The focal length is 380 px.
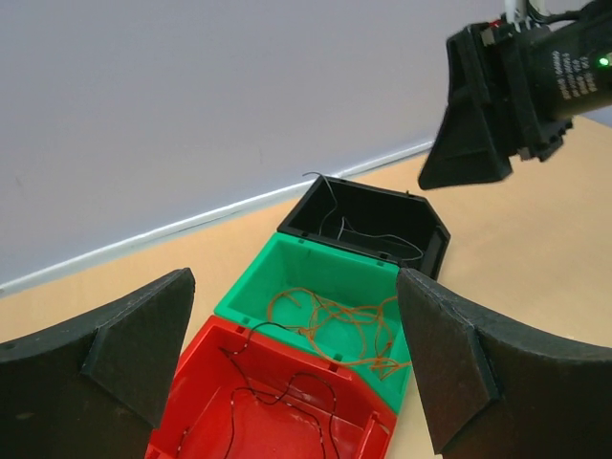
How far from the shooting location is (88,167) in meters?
0.455

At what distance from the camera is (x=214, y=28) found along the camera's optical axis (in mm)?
427

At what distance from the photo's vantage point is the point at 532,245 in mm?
487

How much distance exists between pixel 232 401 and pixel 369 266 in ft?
0.602

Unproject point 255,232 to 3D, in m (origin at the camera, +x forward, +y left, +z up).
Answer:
(0.538, 0.076, 0.003)

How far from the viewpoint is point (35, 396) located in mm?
64

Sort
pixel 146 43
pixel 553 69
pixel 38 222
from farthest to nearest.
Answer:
pixel 38 222 → pixel 146 43 → pixel 553 69

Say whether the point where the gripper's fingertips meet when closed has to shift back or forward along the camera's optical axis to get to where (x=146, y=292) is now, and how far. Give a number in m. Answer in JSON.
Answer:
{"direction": "back", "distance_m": 0.036}

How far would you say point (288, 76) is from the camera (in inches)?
19.83

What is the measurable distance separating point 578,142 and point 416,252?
1.426 ft

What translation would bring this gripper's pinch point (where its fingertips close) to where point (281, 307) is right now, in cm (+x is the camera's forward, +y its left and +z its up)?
(28.1, 2.5, -6.7)

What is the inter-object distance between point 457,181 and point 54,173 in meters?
0.445

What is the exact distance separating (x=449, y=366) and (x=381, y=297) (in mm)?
303

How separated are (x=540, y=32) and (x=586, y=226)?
37.5 cm

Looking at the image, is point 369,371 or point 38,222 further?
point 38,222

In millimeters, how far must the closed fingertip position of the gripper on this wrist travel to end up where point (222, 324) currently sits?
198

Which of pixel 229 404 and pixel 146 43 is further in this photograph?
pixel 146 43

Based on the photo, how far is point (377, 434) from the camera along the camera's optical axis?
28.7 cm

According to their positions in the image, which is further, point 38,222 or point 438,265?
point 38,222

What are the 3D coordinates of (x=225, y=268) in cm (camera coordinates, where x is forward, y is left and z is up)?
(49.1, 10.9, -4.4)

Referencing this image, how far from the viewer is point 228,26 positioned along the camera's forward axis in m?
0.432

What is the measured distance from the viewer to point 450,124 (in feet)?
0.885

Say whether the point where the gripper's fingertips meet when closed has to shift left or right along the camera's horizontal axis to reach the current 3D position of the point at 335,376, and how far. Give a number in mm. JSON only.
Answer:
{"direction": "right", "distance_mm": 26}

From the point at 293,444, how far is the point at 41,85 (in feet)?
1.413

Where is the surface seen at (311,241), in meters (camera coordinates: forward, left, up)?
(0.402, -0.003, -0.007)

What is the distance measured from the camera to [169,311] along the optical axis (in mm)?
123

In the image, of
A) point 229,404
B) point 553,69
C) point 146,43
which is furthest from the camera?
point 146,43
